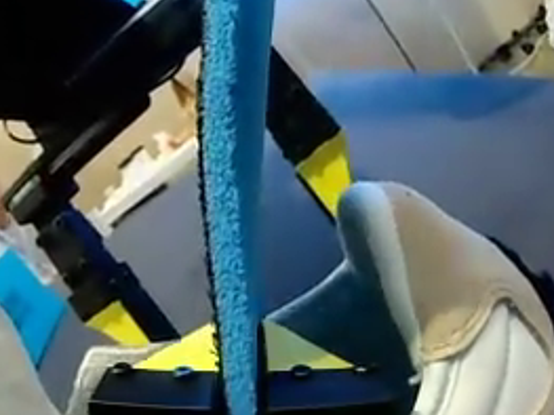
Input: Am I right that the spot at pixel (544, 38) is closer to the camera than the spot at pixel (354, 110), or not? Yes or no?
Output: No
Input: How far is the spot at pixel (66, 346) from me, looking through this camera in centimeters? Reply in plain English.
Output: It's roughly 52.6 centimeters from the lens.
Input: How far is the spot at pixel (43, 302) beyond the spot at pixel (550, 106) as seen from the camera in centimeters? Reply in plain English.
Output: Depth difference is 35.8 centimeters.
